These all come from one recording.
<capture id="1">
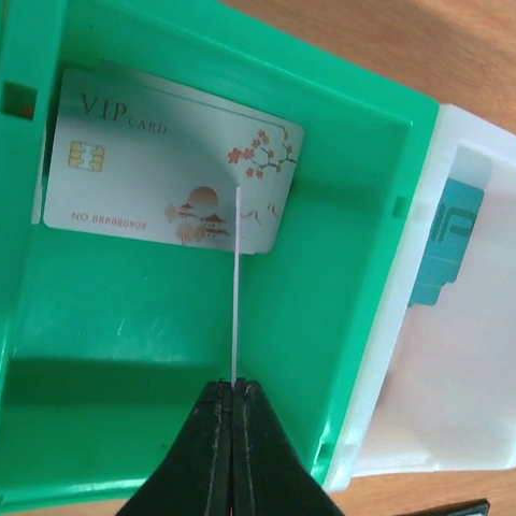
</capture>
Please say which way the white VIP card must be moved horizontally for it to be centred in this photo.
Right.

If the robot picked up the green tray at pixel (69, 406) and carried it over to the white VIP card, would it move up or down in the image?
Up.

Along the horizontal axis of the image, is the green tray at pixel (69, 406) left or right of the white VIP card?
Left.

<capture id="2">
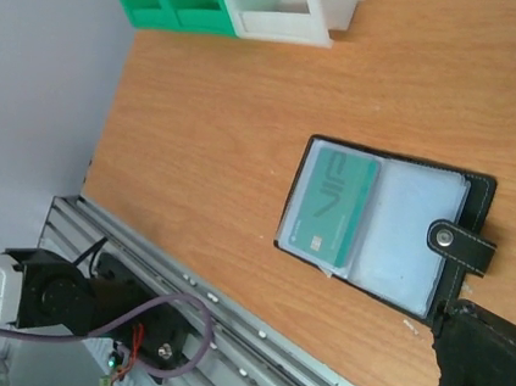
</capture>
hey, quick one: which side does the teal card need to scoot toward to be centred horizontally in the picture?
Left.

